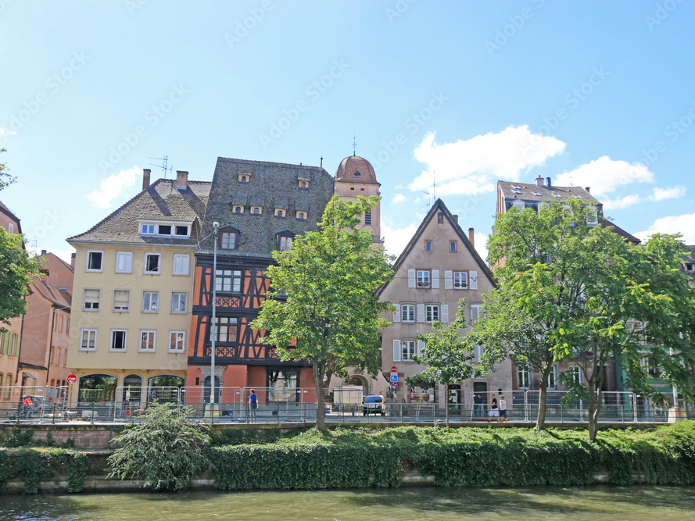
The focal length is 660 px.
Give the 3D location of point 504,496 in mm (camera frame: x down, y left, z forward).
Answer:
(8259, -5497, 23062)

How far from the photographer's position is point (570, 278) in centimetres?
2803

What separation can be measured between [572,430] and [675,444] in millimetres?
4348

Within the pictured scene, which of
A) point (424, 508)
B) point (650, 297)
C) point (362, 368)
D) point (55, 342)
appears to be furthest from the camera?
point (55, 342)

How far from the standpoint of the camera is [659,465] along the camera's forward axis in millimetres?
26182

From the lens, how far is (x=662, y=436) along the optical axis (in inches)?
1085

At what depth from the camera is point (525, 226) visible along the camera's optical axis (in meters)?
29.1

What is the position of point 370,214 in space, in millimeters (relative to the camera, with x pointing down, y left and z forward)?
(-3616, -1840, 51713)

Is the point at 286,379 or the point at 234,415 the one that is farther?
the point at 286,379

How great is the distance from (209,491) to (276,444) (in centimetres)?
303

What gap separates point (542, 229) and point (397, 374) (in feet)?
49.7

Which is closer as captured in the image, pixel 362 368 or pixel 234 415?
pixel 234 415

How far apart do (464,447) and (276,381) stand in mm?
16057

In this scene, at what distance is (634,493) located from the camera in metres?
23.9

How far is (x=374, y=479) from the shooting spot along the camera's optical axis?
968 inches

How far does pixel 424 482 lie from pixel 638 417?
12735 mm

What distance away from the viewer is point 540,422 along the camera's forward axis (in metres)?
28.8

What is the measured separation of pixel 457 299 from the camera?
41823mm

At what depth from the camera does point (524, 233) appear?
29414 millimetres

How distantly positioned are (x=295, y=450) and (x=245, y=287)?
610 inches

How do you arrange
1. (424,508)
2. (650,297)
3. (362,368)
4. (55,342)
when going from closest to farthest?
(424,508) → (650,297) → (362,368) → (55,342)

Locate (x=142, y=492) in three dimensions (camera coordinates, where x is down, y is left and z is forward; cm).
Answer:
(813, 717, 2312)

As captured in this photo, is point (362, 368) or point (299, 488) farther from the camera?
point (362, 368)
